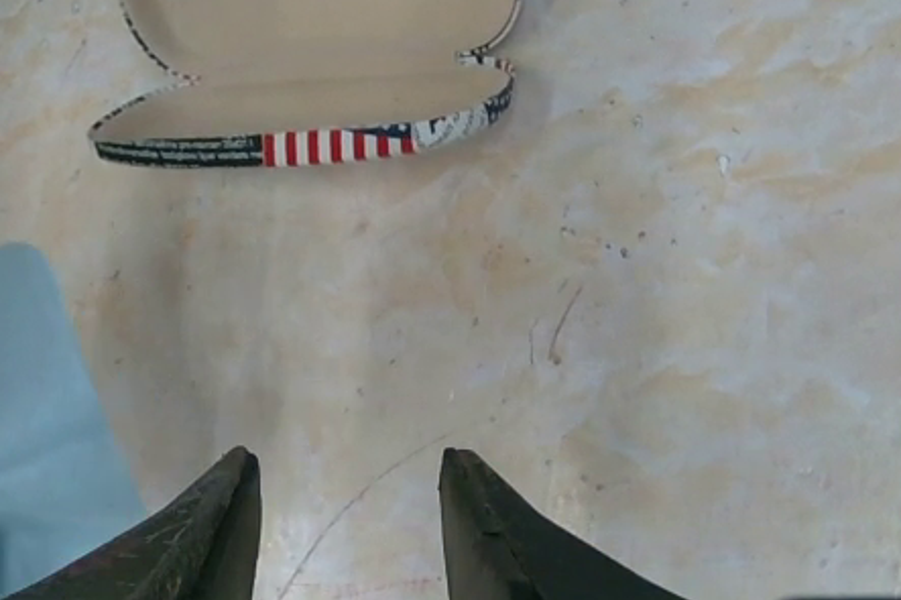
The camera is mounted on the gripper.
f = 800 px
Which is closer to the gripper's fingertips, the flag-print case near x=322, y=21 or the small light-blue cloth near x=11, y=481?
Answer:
small light-blue cloth
